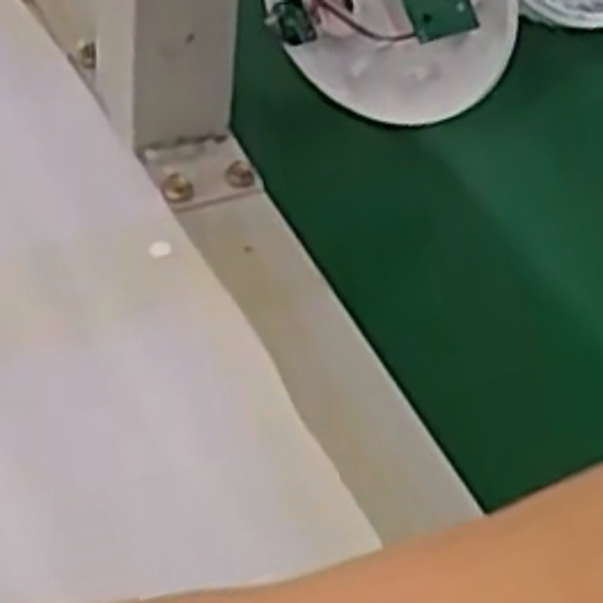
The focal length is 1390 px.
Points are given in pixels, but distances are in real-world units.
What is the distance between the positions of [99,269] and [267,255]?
0.061m

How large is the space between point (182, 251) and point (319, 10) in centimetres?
12.4

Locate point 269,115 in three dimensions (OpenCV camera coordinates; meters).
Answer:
(-0.015, -0.089, 0.660)

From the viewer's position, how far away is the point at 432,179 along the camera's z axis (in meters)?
0.707

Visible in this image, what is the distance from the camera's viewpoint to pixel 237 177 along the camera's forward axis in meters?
0.528

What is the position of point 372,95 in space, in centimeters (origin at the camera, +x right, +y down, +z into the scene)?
(2.9, -8.5, 57.1)

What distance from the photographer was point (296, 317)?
50.3cm

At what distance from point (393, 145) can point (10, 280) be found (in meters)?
0.264

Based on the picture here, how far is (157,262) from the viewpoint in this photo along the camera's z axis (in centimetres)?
48.3

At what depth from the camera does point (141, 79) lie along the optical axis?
49.9cm

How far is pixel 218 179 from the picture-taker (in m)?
0.530

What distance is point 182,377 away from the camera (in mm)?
447

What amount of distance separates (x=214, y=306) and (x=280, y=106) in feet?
0.681

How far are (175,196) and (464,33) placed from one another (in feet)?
0.412

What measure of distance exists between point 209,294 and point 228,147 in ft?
0.291

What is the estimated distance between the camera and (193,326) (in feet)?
1.505

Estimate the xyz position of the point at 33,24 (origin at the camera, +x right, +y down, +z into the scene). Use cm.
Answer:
(-11.2, -11.6, 57.7)

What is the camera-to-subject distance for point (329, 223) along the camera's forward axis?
72.4 centimetres
